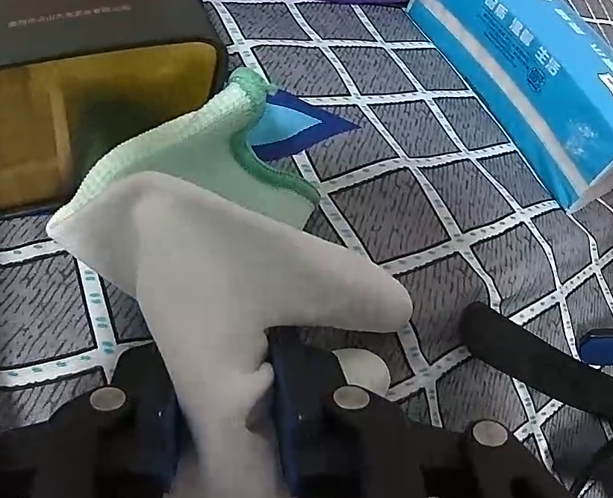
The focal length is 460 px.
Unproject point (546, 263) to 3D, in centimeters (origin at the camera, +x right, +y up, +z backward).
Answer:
(10.6, -0.9, -18.1)

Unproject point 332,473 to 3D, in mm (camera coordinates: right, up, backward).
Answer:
(6, -39, -73)

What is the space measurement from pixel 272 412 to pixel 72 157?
87 mm

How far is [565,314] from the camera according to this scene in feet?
0.575

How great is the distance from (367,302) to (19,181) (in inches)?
4.11

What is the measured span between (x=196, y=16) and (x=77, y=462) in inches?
4.09

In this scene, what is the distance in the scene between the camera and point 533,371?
0.485 feet

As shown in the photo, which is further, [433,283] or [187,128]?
[433,283]

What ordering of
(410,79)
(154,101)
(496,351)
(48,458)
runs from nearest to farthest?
(48,458), (154,101), (496,351), (410,79)

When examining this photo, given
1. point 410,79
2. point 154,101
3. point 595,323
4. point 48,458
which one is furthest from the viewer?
point 410,79

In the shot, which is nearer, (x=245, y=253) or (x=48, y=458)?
(x=48, y=458)

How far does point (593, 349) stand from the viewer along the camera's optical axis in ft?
0.543

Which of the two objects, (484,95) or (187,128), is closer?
(187,128)

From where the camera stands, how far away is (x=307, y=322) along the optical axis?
10.9cm

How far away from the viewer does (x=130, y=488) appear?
6.7 centimetres

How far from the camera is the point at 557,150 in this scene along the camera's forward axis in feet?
0.648

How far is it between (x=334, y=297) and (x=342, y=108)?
10.7 cm

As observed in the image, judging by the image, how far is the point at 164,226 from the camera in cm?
8.7

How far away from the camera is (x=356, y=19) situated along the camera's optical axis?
23.5cm

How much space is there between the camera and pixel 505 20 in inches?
7.75

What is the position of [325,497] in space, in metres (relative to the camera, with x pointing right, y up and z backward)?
(0.005, -0.045, -0.075)

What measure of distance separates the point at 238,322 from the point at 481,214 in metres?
0.127

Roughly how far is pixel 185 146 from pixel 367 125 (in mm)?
101
